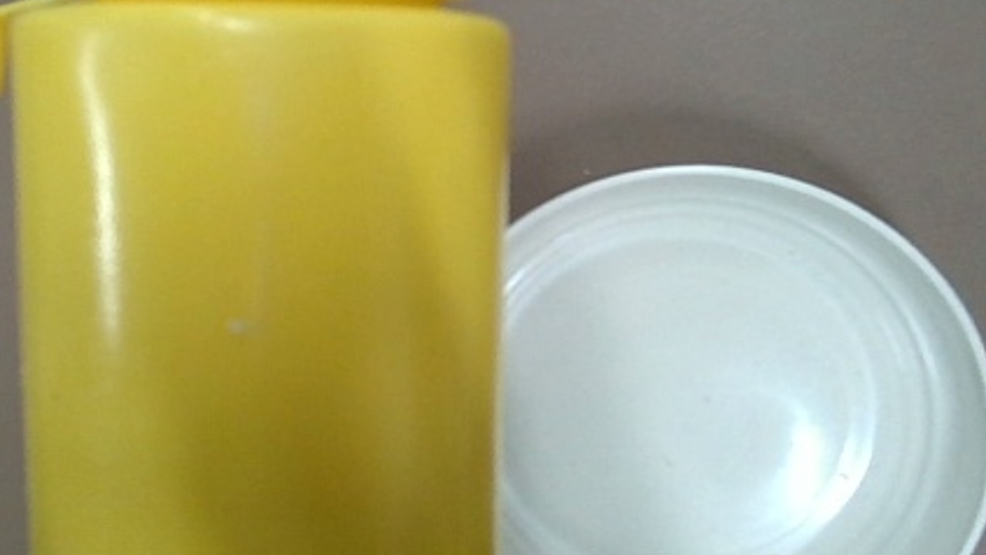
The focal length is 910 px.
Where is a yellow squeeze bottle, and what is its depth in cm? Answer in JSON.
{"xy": [257, 113], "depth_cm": 7.3}
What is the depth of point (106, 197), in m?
0.075
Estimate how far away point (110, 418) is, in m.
0.078
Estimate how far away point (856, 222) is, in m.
0.291
